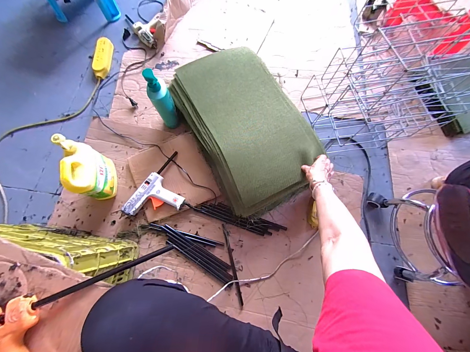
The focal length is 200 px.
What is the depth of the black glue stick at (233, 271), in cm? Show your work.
Edges: (224, 223), (242, 307)
Real size ≈ 29.5 cm
Apparent size = sqrt((242 - 224)^2 + (307 - 223)^2) = 86 px
Depth = focal length * real size / apparent size = 200 * 29.5 / 86 = 68.6 cm
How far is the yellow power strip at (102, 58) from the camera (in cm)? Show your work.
Edges: (106, 37), (98, 79)
Real size ≈ 18.9 cm
Apparent size = sqrt((106 - 98)^2 + (79 - 37)^2) = 43 px
Depth = focal length * real size / apparent size = 200 * 18.9 / 43 = 87.9 cm
